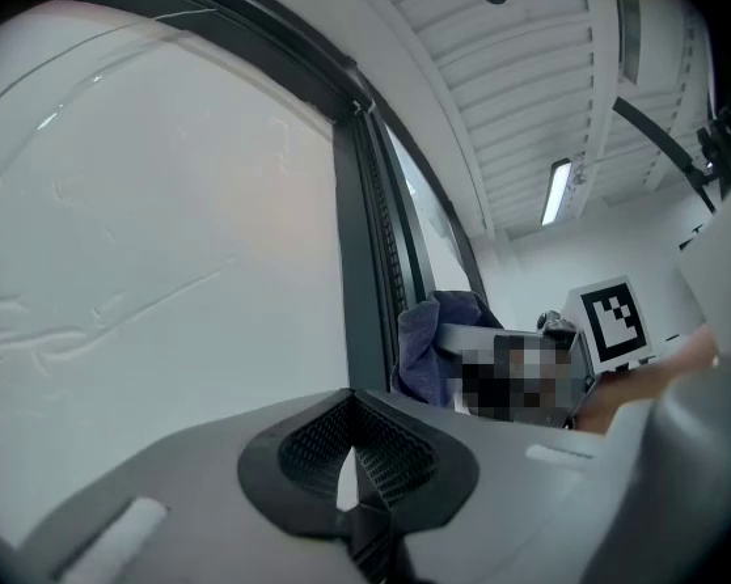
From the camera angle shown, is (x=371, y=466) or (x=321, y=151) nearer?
(x=371, y=466)

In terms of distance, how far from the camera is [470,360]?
0.506 feet

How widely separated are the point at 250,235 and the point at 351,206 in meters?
0.174

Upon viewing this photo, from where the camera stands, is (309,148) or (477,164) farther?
(477,164)

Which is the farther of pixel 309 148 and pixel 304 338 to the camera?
pixel 309 148

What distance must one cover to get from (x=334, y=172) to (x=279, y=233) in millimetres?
222

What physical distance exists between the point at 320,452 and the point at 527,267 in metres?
3.634

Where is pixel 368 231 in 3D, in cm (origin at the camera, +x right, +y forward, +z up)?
(0.5, 27.3, 8.6)

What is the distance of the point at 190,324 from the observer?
115 millimetres

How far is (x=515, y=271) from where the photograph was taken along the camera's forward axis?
262.1cm

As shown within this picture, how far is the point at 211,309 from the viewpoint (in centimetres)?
13.2

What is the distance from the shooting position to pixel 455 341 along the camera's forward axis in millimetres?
163

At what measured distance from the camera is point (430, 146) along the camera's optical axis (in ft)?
4.473

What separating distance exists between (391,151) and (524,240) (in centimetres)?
358.6

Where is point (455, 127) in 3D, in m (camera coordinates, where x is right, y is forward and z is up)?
(0.730, 1.247, 1.297)

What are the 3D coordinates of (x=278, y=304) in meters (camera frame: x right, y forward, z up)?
(-0.087, 0.186, -0.012)

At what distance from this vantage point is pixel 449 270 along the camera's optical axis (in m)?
1.014

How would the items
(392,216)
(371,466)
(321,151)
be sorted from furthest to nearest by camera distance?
(321,151) → (392,216) → (371,466)

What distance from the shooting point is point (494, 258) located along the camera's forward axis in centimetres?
250.6

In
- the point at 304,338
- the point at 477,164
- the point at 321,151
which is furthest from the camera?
the point at 477,164

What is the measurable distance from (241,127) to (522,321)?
322.3 centimetres

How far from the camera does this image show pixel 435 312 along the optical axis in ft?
0.542

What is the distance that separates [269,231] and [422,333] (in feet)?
0.616
